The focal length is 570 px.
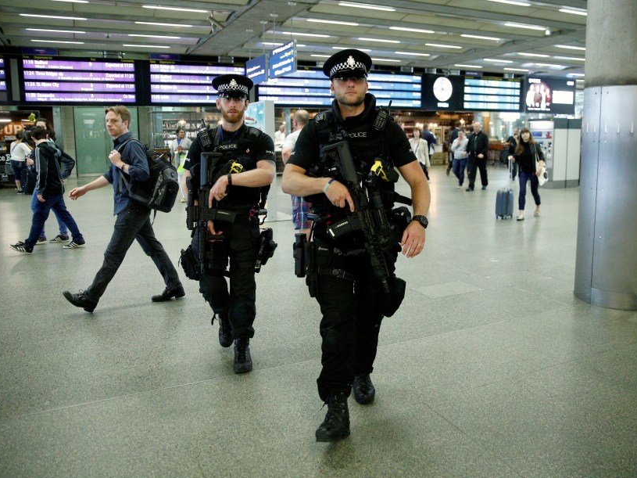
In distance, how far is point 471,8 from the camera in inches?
455

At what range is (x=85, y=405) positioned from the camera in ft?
10.4

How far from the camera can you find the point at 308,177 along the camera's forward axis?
113 inches

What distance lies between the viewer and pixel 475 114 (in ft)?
97.9

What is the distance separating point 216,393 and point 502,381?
1674 millimetres

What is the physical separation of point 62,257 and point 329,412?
5.62 meters

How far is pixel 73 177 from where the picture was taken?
2083cm

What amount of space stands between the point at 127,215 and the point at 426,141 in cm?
1168

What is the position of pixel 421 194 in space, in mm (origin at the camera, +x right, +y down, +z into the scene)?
(535, -231, 2946)

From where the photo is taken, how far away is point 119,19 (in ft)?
40.3

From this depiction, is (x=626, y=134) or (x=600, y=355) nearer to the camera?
(x=600, y=355)

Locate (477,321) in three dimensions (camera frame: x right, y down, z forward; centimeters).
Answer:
(126, 66, 449)

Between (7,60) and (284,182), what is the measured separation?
13.8 metres

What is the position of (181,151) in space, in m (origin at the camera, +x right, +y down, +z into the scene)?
(-3.24, -2.08, 13.72)

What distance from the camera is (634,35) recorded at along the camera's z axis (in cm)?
445

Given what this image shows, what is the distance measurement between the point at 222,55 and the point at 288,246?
35.3 ft

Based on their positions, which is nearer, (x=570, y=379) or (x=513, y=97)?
(x=570, y=379)

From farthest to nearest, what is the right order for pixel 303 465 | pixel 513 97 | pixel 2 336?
pixel 513 97, pixel 2 336, pixel 303 465

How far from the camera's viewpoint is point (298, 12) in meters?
11.5

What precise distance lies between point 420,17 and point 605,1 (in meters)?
8.63

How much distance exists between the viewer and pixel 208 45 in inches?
592

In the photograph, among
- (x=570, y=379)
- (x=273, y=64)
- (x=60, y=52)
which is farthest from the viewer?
(x=60, y=52)
